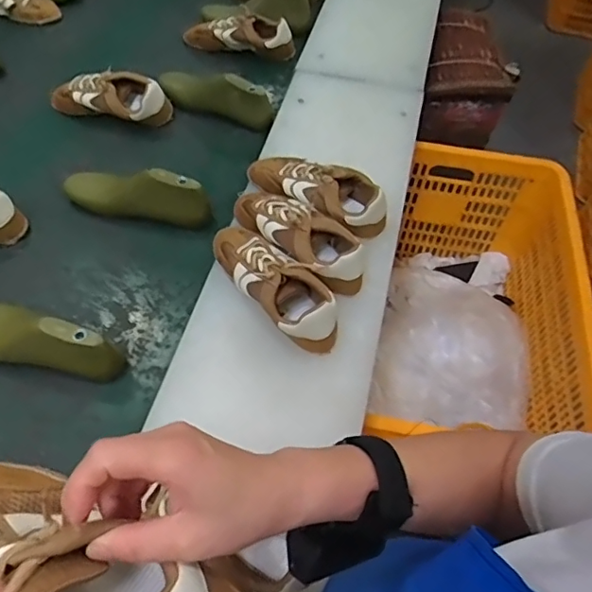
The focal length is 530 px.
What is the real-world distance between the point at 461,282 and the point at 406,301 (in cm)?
16.0

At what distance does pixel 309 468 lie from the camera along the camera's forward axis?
1.039 feet

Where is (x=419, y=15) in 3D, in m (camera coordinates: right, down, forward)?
(0.258, -0.586, 1.105)

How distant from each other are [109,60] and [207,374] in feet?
2.530

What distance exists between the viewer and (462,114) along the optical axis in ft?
4.328

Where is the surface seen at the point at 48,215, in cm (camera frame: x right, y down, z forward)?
(-38.6, -12.6, 82.5)

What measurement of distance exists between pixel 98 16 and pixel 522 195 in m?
1.021

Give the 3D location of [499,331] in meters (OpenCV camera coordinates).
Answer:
(0.416, 0.072, 1.077)

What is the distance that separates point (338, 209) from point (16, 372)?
47.4cm

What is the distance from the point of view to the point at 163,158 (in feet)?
2.911

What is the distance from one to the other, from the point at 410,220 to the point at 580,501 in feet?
3.304

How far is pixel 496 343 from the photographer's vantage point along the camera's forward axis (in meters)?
1.061

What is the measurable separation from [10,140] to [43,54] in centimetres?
28.8

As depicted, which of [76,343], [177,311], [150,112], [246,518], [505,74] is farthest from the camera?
[505,74]

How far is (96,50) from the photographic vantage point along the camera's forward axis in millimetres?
1106

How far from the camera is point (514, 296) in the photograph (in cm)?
117.4

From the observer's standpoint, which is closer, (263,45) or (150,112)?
(150,112)

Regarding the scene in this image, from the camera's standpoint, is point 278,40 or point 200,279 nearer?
point 200,279

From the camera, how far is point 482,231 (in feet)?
4.049

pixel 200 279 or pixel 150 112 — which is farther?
pixel 150 112

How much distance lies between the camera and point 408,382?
40.98 inches

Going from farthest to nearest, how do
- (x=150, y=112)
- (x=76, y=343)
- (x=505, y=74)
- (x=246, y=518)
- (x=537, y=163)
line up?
1. (x=505, y=74)
2. (x=537, y=163)
3. (x=150, y=112)
4. (x=76, y=343)
5. (x=246, y=518)

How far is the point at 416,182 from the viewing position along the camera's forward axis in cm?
113.6
